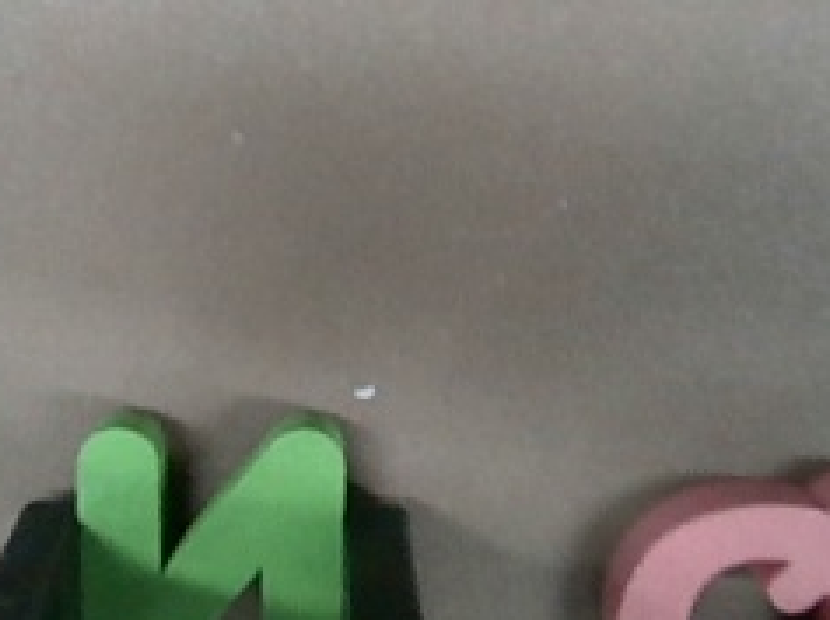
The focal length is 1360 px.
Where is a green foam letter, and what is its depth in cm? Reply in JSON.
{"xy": [271, 527], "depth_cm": 15.2}
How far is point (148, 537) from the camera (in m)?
0.153
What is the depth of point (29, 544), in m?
0.149
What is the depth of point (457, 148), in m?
0.157
